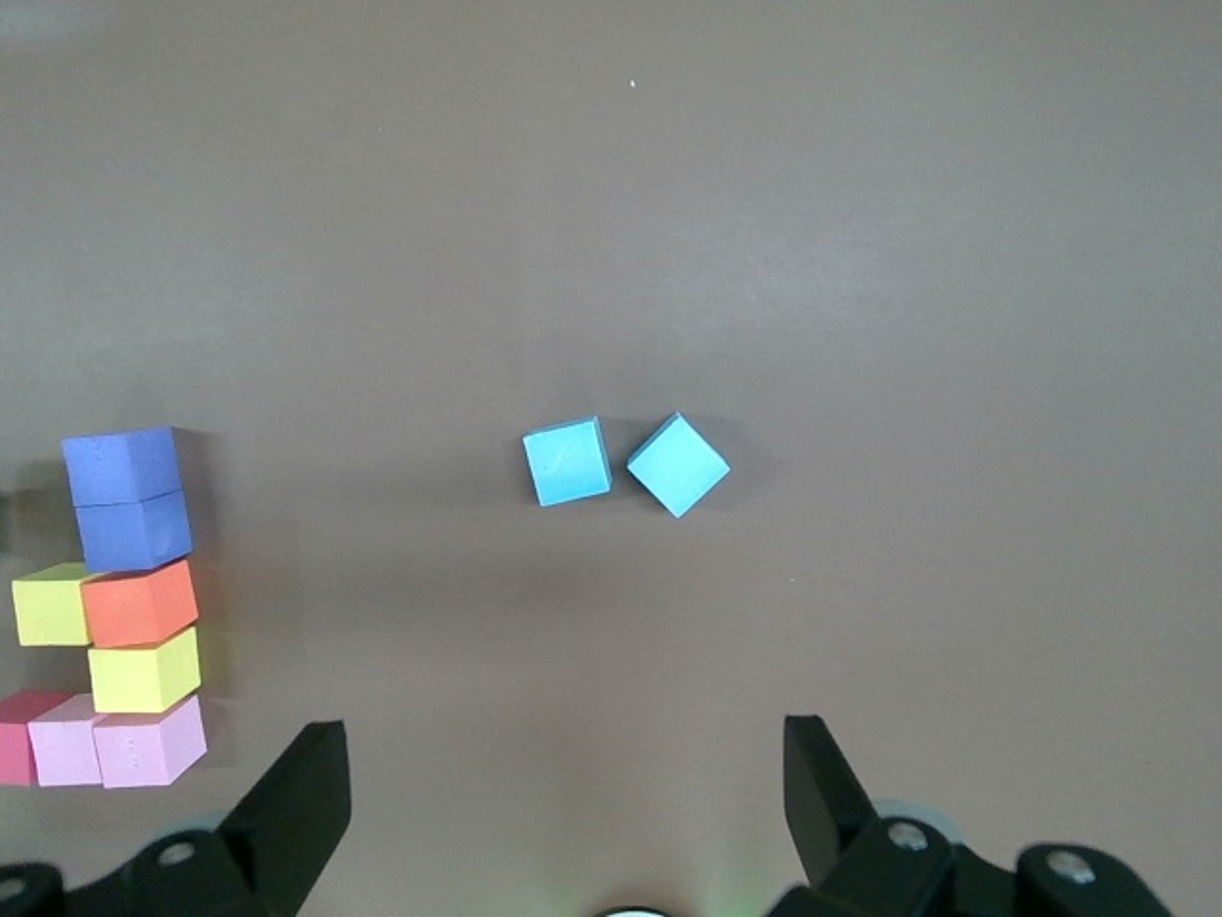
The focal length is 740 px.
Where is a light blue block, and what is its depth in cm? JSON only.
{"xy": [676, 463], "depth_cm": 60.8}
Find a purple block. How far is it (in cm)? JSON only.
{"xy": [62, 734], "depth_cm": 66.2}
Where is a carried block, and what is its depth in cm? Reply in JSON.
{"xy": [146, 749], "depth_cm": 66.2}
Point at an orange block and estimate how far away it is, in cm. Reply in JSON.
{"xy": [134, 610], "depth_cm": 64.5}
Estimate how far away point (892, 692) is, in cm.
68.2
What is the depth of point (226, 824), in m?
0.118
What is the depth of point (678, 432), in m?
0.605
